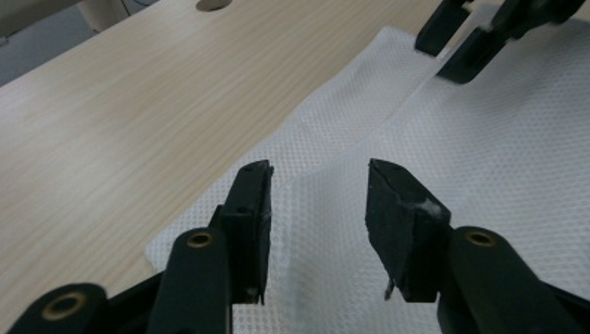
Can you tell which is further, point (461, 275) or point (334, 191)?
point (334, 191)

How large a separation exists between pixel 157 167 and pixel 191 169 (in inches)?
1.11

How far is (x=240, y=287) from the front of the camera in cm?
7.7

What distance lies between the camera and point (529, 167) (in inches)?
7.73

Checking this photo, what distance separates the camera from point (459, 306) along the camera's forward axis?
0.067 metres

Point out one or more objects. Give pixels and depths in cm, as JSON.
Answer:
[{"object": "cloth", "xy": [499, 169], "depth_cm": 20.3}]

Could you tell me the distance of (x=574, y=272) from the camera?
0.164 meters

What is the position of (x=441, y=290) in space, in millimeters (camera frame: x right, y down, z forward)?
(34, 28, 74)

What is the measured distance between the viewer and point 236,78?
0.311 metres

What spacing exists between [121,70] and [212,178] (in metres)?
0.194

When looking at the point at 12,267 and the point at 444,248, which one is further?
the point at 12,267

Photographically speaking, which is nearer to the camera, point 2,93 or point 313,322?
point 313,322

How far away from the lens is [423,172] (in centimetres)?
21.7

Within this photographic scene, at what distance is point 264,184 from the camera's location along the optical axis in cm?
9.2

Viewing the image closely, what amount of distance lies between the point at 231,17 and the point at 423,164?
0.298 m

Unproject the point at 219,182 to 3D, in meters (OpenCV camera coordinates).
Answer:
(-0.054, 0.011, 0.233)

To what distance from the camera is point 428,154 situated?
22.5 cm

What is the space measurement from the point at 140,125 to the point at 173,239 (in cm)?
12.4
